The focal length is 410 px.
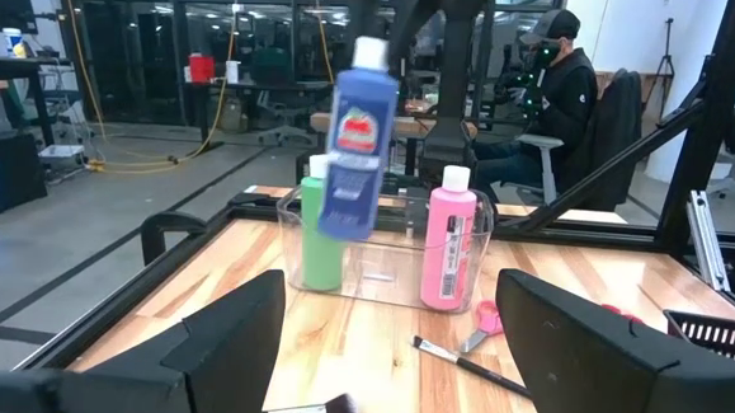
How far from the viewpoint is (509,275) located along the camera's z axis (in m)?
0.102

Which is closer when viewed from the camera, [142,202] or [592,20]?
[142,202]

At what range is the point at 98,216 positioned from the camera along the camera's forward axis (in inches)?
108.09

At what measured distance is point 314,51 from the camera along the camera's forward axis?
4.311 meters

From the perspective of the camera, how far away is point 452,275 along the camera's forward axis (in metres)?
0.461

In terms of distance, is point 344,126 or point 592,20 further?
point 592,20

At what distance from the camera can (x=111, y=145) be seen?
4.317 m

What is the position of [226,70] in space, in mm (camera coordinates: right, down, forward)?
(-1290, -1242, 3757)

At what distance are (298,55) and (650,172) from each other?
11.719ft

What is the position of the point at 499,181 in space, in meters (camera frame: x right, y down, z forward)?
(0.693, -0.132, 2.173)

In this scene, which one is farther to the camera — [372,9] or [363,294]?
[363,294]

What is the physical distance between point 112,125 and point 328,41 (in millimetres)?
2725

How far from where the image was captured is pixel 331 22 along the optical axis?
13.849ft

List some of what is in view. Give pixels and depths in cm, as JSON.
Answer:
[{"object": "blue bottle", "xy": [358, 144], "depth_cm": 33.6}]

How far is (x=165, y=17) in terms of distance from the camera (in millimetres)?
4423

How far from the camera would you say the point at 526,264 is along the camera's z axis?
60.2cm

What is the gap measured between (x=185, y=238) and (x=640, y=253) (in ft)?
2.320

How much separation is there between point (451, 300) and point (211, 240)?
1.243ft
